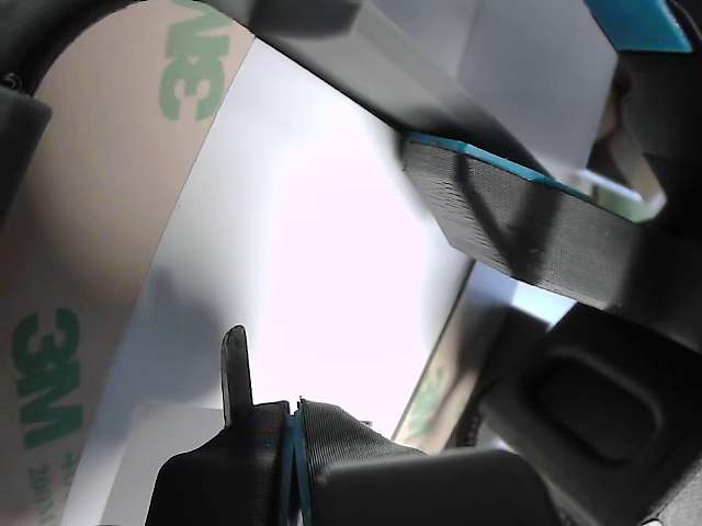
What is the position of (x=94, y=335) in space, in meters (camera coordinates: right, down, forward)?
(-0.041, 0.008, 0.108)

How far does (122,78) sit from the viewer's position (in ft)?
0.312

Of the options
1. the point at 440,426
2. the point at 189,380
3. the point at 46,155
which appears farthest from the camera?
the point at 440,426

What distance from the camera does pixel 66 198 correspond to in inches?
3.76

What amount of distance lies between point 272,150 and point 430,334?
0.083 meters

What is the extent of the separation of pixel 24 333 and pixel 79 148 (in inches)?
1.08

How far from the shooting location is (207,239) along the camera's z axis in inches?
4.78

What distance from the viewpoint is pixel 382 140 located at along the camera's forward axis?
0.146 meters

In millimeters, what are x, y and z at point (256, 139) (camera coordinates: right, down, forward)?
(-17, -23, 121)

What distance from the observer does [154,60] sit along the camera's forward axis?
0.322 ft

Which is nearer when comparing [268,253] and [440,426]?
[268,253]

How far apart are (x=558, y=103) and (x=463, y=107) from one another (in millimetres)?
184

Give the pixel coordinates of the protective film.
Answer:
[82,236]

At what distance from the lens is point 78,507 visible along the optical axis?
0.119 meters

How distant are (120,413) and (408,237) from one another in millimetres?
76

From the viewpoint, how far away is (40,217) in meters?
0.093

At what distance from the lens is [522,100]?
299mm
